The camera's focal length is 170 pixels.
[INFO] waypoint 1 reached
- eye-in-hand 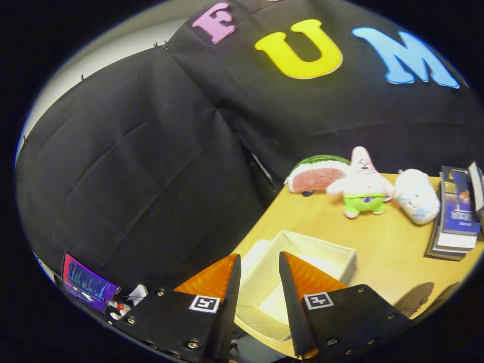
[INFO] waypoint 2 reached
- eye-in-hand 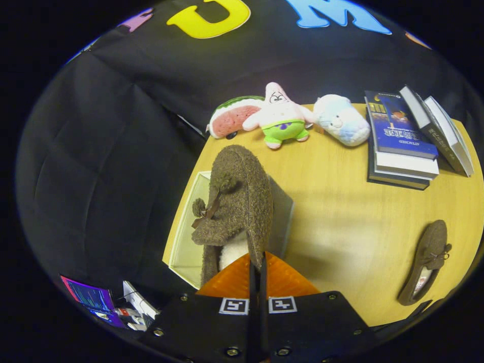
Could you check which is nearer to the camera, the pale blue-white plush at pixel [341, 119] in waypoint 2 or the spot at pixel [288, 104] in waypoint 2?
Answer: The pale blue-white plush at pixel [341, 119] in waypoint 2
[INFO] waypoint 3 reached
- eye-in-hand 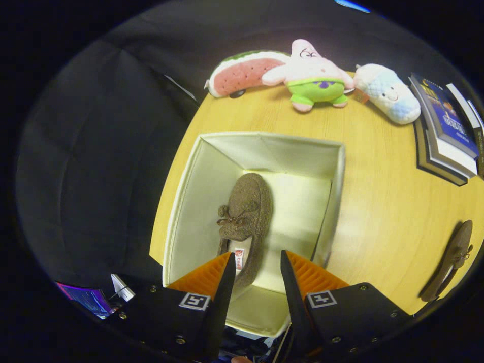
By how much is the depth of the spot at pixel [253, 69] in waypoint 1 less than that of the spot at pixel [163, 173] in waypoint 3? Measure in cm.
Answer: 20.1 cm
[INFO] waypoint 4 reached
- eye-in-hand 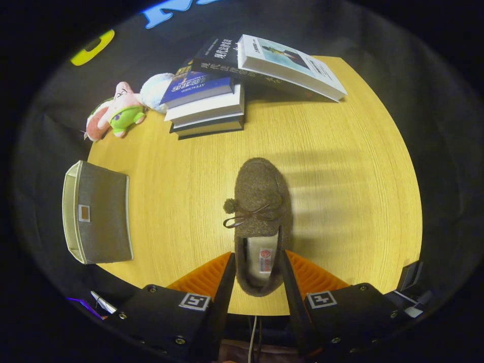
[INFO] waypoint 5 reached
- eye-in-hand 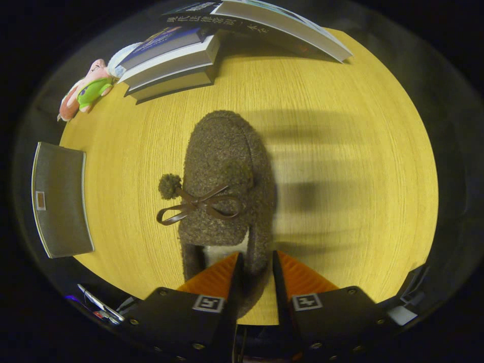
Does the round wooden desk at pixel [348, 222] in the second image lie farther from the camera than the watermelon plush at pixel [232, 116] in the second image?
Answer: No
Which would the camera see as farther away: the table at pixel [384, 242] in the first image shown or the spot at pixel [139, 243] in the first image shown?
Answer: The spot at pixel [139, 243] in the first image shown
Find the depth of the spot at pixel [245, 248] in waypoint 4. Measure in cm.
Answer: 22.2 cm
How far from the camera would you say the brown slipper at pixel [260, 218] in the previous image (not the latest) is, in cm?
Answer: 21.8 cm
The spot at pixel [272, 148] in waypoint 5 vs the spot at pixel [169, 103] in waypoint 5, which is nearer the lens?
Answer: The spot at pixel [272, 148] in waypoint 5
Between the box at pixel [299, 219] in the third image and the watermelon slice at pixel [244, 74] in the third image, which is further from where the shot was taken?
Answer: The watermelon slice
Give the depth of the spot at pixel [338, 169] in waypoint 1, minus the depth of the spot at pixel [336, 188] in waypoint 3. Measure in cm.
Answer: 37.5 cm
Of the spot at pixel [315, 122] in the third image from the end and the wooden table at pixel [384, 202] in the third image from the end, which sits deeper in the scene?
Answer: The spot at pixel [315, 122] in the third image from the end
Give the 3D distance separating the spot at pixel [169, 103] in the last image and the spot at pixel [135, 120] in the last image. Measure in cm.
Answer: 7.9 cm
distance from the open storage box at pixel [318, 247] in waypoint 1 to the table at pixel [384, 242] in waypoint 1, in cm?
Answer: 21.7 cm
